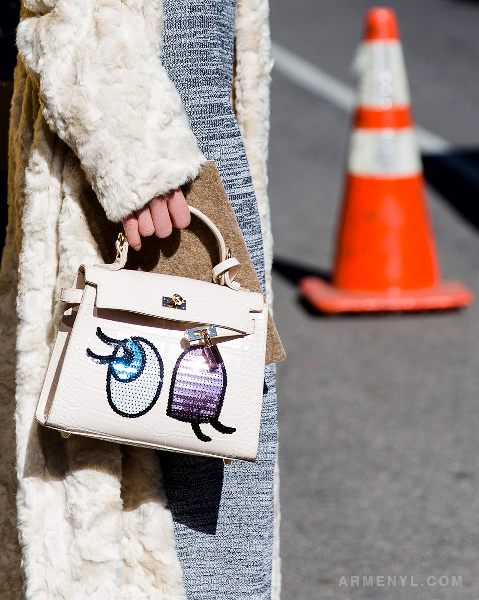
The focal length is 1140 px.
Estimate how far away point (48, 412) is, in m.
1.21
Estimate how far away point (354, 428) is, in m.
2.27
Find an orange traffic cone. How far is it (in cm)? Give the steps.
Position in the image: (385, 197)
Edges: (382, 7), (385, 310)
Size in pixels = √((385 − 382)² + (310 − 7)²) = 303 px
Real size ≈ 75.4 cm
Depth = focal length × real size / size in pixels = 1140 × 75.4 / 303 = 283.7 cm
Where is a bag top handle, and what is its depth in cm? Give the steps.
Position in the image: (217, 271)
Edges: (115, 247), (238, 260)
Size in pixels = √((238 − 115)² + (260 − 247)²) = 124 px
Real size ≈ 13.6 cm
Depth = focal length × real size / size in pixels = 1140 × 13.6 / 124 = 125.0 cm
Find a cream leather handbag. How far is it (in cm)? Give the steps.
Position in the image: (159, 359)
Edges: (52, 354), (263, 364)
Size in pixels = √((263 − 52)² + (364 − 354)²) = 211 px
Real size ≈ 22.6 cm
Depth = focal length × real size / size in pixels = 1140 × 22.6 / 211 = 122.1 cm
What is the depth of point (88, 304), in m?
1.20
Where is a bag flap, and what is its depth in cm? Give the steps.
Position in the image: (165, 289)
Edges: (85, 281), (258, 312)
Size in pixels = √((258 − 85)² + (312 − 281)²) = 176 px
Real size ≈ 18.8 cm
Depth = focal length × real size / size in pixels = 1140 × 18.8 / 176 = 121.8 cm
